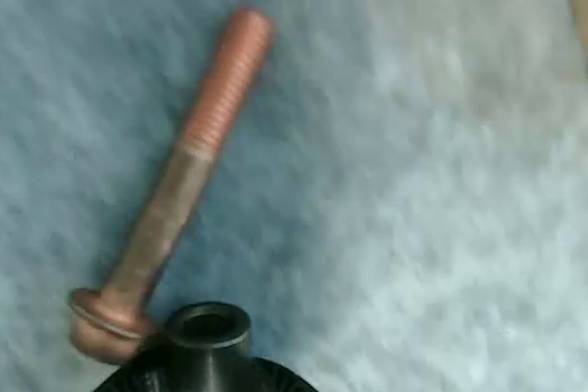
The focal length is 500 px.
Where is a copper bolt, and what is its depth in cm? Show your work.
Position in the image: (110, 329)
Endpoints: (88, 354), (271, 37)
Span in pixels = sqrt((271 - 88)**2 + (354 - 37)**2) = 366 px
Actual span ~ 8.0 cm
Distance from the camera = focal length * actual span / span in pixels = 500 * 8.0 / 366 = 10.9 cm
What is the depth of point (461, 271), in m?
0.120
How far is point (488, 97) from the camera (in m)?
0.110
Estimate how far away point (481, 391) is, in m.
0.128
